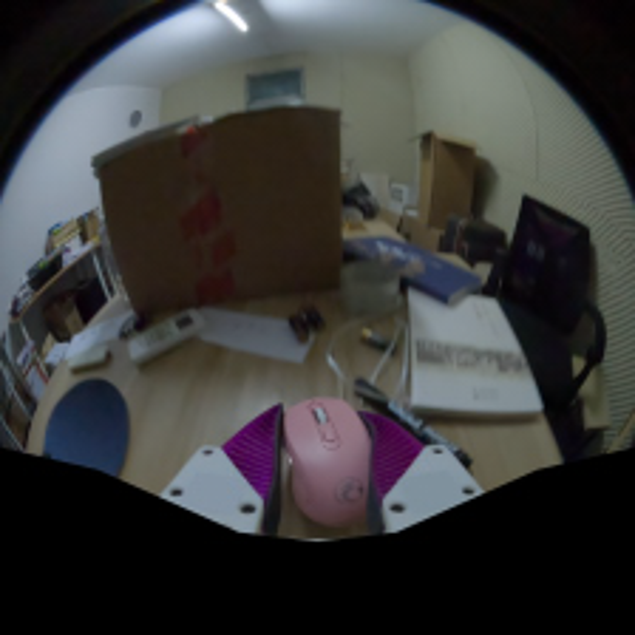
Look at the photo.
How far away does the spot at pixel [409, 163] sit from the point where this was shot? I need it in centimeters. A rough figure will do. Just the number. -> 283
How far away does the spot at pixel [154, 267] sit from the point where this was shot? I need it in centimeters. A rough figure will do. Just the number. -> 35
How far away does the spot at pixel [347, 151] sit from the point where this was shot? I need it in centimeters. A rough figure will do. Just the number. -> 282
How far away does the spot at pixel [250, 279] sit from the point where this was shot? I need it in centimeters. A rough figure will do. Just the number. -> 40
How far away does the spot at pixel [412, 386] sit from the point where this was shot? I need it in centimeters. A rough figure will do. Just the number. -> 23
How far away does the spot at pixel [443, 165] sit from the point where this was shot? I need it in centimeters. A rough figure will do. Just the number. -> 142
